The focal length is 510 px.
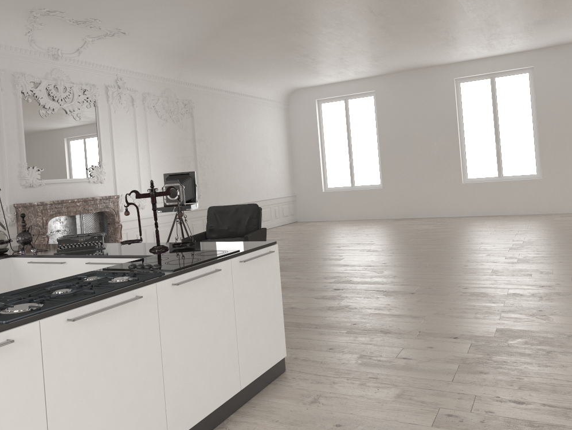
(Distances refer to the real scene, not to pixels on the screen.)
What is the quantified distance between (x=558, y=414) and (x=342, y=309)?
247 cm

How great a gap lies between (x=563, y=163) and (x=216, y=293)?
11.1m

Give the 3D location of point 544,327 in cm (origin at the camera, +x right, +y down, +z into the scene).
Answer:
(200, 87, 402)

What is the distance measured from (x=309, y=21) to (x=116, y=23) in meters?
3.02

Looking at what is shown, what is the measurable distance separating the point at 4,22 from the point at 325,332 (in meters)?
6.04

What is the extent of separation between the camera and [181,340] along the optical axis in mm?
2577

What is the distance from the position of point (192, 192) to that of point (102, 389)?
19.6 feet

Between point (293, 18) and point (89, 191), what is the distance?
170 inches

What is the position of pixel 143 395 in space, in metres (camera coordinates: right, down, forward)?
(-0.64, 0.80, 2.34)

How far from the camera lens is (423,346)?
3.81 metres

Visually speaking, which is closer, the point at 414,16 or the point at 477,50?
the point at 414,16

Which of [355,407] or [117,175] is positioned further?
[117,175]

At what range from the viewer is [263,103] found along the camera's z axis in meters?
13.3

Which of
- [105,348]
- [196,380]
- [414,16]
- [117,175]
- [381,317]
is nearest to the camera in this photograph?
[105,348]

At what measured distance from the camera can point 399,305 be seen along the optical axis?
4964 mm

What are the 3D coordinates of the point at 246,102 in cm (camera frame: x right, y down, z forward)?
(-100, -282, 1257)

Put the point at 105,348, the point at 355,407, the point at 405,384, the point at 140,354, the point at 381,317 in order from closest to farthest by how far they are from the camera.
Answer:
the point at 105,348 → the point at 140,354 → the point at 355,407 → the point at 405,384 → the point at 381,317

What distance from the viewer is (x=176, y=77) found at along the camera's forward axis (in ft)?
33.3

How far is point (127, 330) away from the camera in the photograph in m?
2.26

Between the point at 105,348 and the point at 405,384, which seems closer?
the point at 105,348

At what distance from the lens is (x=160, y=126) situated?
975cm

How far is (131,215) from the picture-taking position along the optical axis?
356 inches

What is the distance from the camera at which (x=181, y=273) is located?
2600 millimetres
